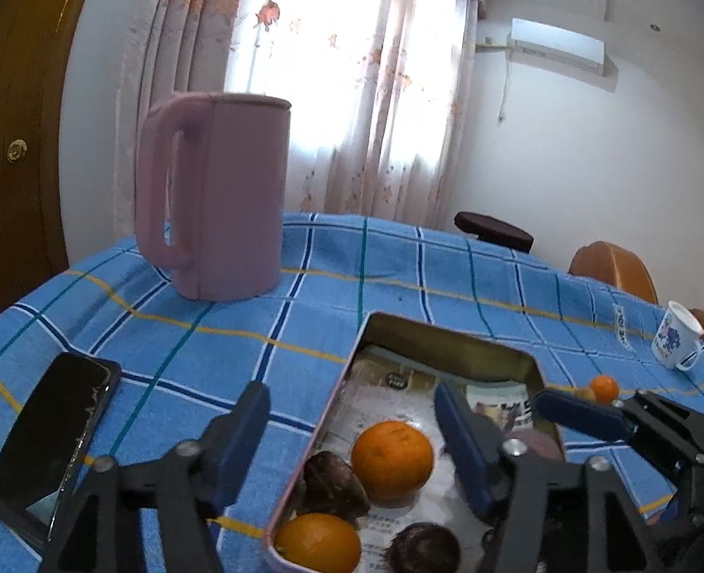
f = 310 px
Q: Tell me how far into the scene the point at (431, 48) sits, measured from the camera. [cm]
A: 152.9 centimetres.
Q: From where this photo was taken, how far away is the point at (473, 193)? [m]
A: 2.419 metres.
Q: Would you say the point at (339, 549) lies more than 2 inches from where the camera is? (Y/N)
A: Y.
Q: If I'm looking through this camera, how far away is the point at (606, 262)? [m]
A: 1.193 metres.
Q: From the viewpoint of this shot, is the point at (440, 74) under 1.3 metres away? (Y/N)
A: N.
